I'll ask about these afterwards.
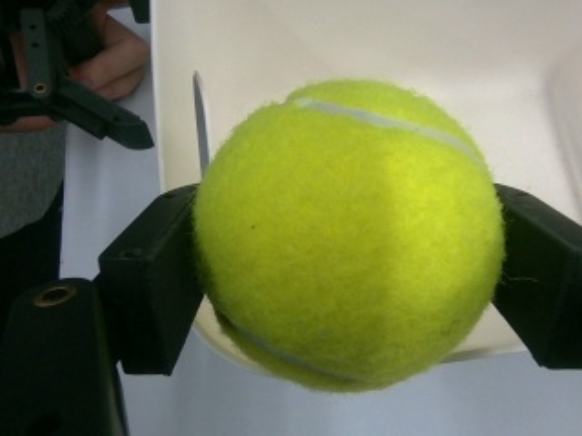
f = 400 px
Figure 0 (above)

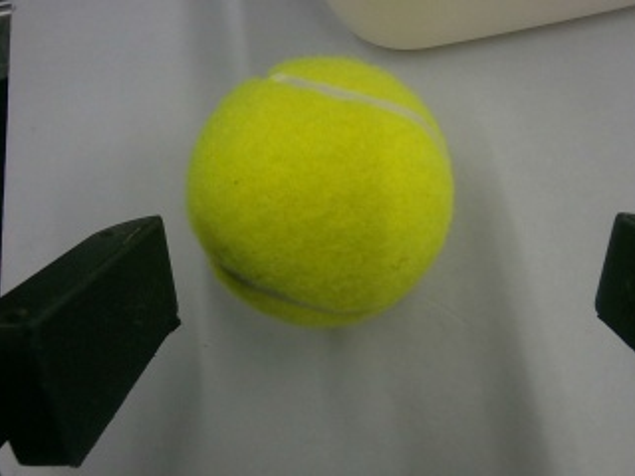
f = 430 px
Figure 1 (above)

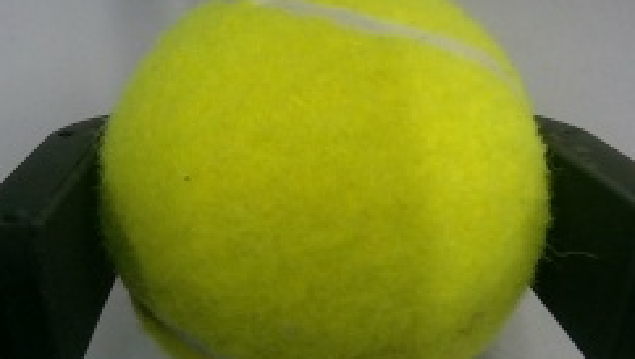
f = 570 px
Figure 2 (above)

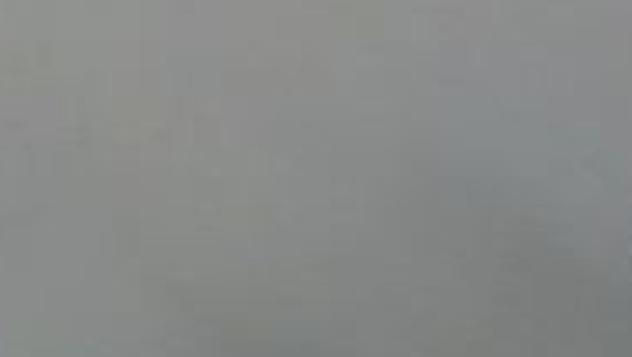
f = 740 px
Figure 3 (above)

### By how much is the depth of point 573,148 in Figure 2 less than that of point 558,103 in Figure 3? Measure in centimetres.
14.6 centimeters

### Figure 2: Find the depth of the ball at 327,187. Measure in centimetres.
6.7 centimeters

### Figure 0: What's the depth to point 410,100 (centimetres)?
7.9 centimeters

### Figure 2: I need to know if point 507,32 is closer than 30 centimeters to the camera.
yes

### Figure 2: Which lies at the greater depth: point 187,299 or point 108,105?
point 108,105

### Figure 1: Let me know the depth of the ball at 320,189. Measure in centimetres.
8.3 centimeters

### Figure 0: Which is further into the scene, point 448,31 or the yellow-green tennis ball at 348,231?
point 448,31

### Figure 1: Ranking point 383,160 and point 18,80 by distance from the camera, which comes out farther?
point 18,80

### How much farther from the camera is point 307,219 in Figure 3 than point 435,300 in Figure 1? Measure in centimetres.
6.9 centimeters

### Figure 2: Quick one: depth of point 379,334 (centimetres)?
7.0 centimeters

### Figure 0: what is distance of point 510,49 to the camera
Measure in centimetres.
26.0 centimeters

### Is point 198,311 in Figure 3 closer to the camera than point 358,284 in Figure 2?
no

